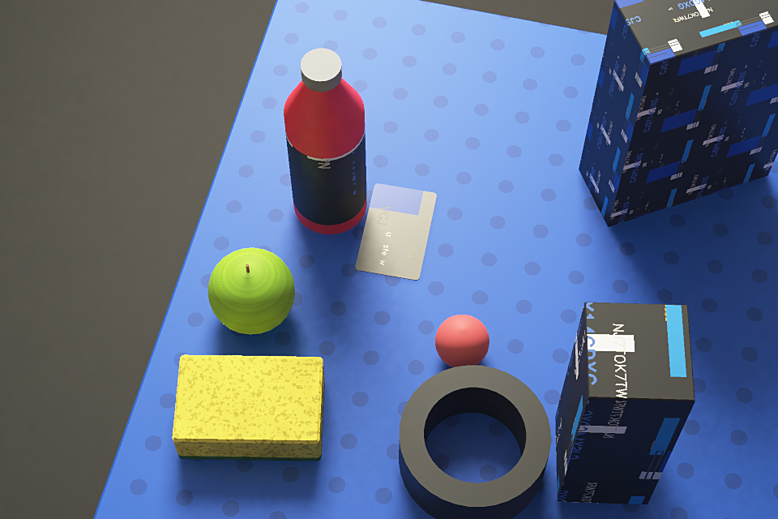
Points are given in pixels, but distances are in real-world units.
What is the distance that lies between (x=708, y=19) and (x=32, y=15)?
1319 millimetres

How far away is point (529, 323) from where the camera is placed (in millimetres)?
1161

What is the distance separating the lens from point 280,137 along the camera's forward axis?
124.9 cm

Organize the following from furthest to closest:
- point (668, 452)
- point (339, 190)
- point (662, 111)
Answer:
point (339, 190), point (662, 111), point (668, 452)

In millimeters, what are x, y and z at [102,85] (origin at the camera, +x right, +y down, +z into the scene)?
(-406, -247, 2036)

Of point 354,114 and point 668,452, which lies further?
point 354,114

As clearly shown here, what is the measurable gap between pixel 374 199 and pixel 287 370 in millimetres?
191

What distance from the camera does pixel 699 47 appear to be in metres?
1.015

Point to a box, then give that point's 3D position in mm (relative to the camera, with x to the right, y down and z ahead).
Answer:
[622,401], at (150, 91, 921)

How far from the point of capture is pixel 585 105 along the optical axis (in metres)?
1.266

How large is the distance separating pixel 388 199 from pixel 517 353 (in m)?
0.178

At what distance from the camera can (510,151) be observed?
124.2 cm

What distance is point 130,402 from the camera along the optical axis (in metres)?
1.797

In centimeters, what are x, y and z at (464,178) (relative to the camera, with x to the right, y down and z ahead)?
(6.5, -6.9, 122.8)

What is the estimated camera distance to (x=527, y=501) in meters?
1.072

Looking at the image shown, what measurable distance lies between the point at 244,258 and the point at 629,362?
336 mm

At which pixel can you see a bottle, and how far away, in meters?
(326, 146), 1.087 meters

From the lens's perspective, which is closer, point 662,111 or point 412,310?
point 662,111

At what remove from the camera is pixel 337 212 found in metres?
1.173
